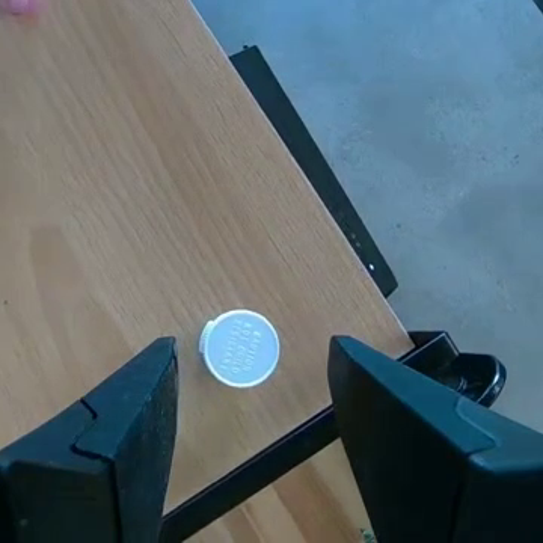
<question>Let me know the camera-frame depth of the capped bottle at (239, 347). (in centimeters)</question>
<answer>Estimated at 16.6 cm.</answer>
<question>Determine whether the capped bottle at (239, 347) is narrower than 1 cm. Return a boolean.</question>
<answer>false</answer>
